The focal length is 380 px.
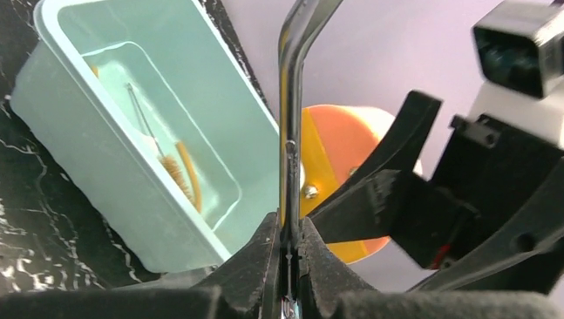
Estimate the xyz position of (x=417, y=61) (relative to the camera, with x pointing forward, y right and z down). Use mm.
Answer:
(677, 246, -177)

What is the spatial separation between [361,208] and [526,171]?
0.09m

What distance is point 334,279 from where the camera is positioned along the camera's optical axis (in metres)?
0.08

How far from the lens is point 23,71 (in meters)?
0.35

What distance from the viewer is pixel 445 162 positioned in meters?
0.23

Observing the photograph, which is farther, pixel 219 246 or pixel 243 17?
pixel 243 17

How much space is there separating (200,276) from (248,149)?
0.590 ft

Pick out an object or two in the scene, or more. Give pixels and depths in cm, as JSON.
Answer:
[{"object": "teal bin", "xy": [90, 148], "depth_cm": 35.2}, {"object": "amber tubing", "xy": [192, 173], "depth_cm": 54.3}, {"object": "metal scissor-handled forceps", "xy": [291, 118], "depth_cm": 10.8}]

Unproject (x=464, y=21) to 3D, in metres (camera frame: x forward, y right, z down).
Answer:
(0.631, 0.308, -0.233)

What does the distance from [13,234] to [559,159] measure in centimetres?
42.3

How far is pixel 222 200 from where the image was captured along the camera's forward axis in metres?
0.55

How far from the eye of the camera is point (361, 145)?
1.617 feet

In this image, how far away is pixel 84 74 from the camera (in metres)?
0.30

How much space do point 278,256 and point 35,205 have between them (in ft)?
1.20

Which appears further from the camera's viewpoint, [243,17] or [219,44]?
[243,17]

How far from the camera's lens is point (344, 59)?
73.8cm

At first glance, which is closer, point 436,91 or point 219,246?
point 219,246

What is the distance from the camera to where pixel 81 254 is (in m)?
0.39
